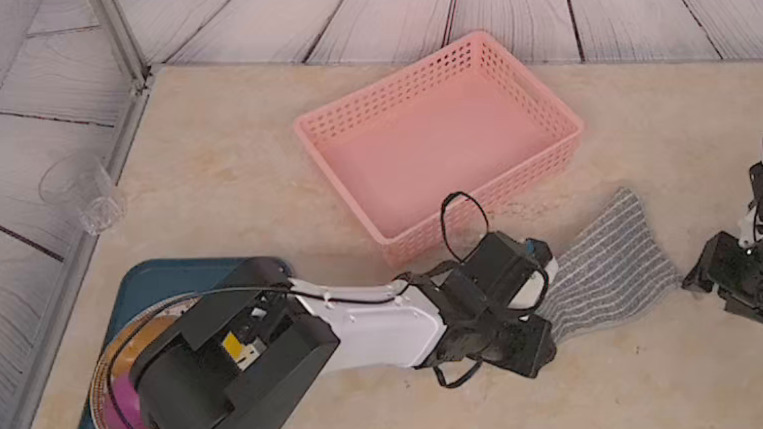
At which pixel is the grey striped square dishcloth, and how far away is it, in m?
(609, 260), 0.930 m
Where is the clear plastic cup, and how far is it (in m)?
(78, 186), 1.043 m
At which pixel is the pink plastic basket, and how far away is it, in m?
(467, 119), 1.143 m
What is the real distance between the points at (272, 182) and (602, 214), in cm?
47.2
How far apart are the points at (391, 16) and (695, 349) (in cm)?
65.1
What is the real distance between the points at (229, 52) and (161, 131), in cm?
17.9
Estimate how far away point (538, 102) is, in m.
1.109
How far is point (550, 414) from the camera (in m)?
0.872
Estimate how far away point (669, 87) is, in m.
1.216
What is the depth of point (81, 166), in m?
1.023
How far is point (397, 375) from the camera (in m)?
0.909
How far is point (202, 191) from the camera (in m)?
1.095
